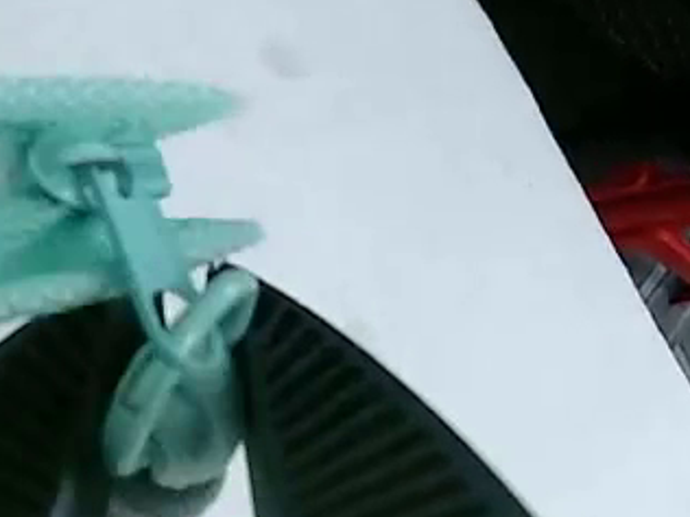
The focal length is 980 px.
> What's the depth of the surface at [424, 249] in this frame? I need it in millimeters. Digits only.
408
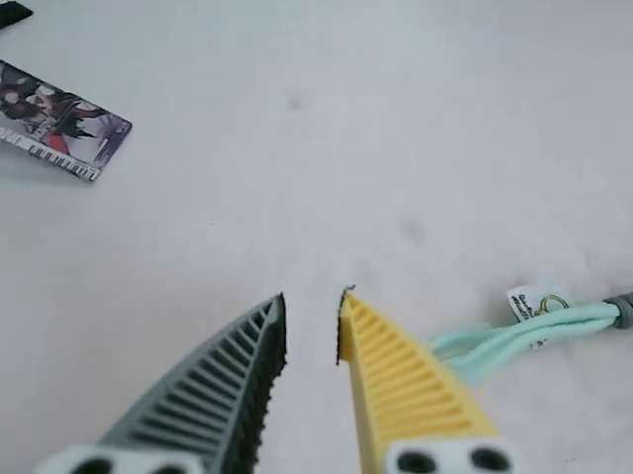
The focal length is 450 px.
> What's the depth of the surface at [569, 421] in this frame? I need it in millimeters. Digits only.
188
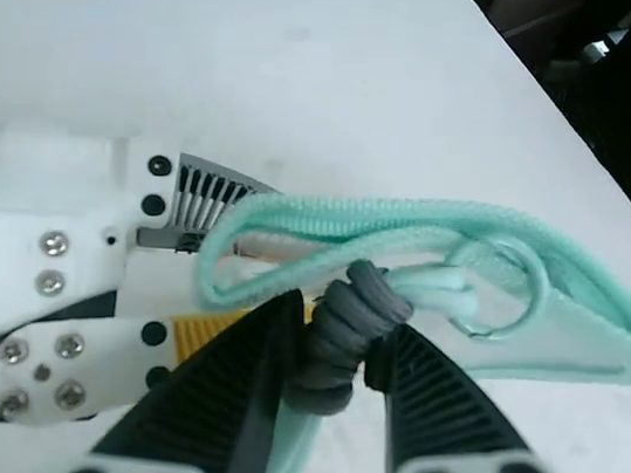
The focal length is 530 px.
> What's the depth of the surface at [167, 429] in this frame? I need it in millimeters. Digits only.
92
